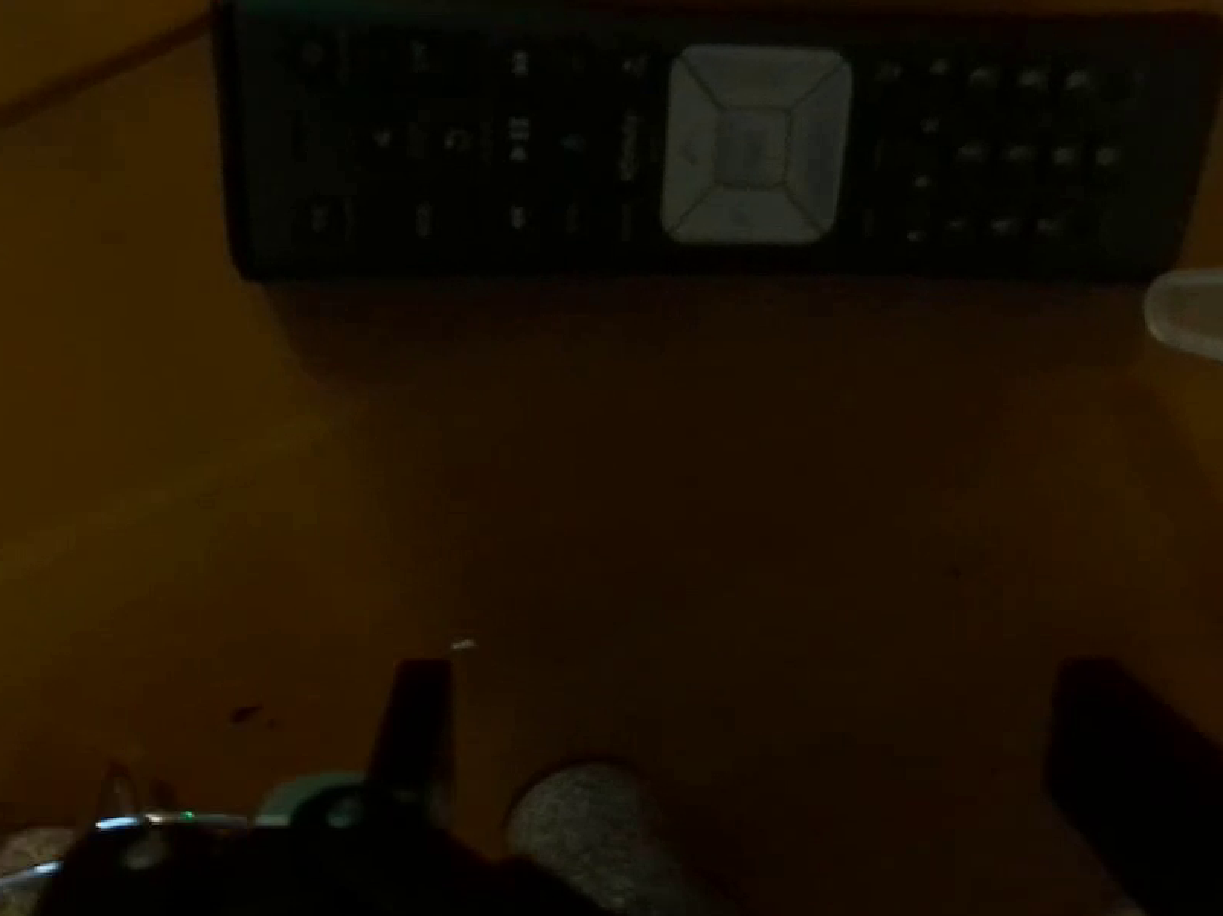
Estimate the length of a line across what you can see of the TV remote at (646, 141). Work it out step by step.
Actual size ≈ 19.9 cm
Opposite edges: (220, 141), (1210, 141)
Size in pixels = 1210 − 220 = 990 px
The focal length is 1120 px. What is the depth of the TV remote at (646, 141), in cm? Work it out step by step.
Depth = focal length × actual size ÷ size in pixels = 1120 × 19.9 ÷ 990 = 22.5 cm
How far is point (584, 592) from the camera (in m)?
0.265
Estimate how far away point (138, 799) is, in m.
0.270
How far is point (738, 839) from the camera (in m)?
0.299
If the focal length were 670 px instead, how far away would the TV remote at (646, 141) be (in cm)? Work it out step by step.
Depth = focal length × actual size ÷ size in pixels = 670 × 19.9 ÷ 990 = 13.5 cm
